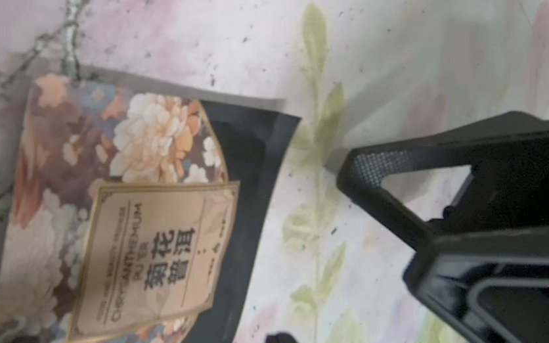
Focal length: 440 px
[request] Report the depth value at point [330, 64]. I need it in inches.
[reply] Roughly 6.4 inches.
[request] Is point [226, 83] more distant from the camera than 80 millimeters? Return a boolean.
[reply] true
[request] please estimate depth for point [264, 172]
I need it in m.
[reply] Somewhere near 0.147 meters.
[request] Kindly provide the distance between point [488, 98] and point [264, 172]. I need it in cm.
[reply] It comes to 20.7 centimeters.
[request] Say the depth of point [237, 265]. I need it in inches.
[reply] It's roughly 5.8 inches from the lens.
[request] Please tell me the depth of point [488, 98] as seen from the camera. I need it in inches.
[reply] Around 12.0 inches.
